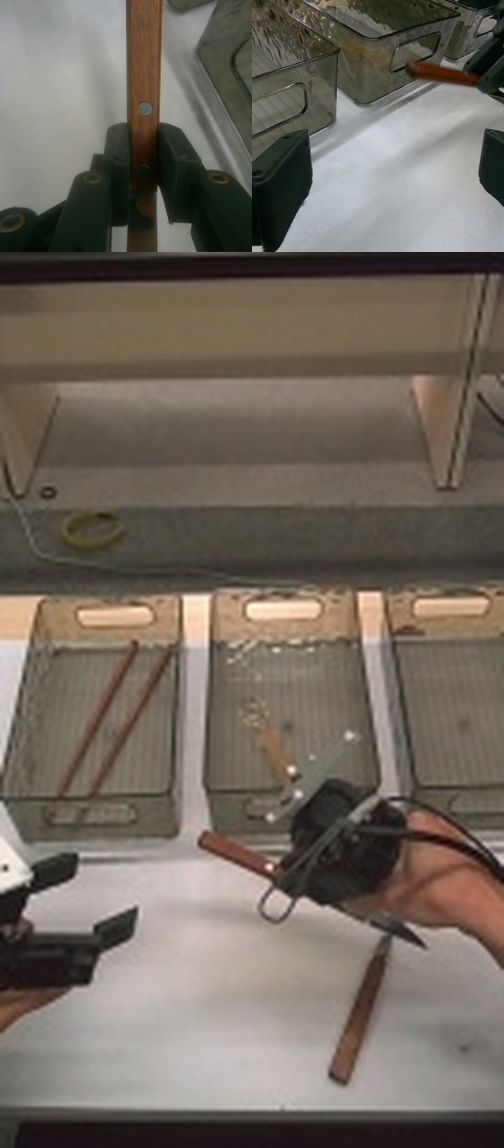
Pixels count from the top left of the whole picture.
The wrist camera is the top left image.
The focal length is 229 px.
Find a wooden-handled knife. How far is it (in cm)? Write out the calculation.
Position in the image: (143, 79)
Endpoints: (128, 126), (158, 126)
Apparent size = 158 - 128 = 30 px
True size ≈ 1.1 cm
Distance = focal length · true size / apparent size = 229 · 1.1 / 30 = 8.4 cm
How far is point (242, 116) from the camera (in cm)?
15.1
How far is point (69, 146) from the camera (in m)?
0.16
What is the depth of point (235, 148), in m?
0.16
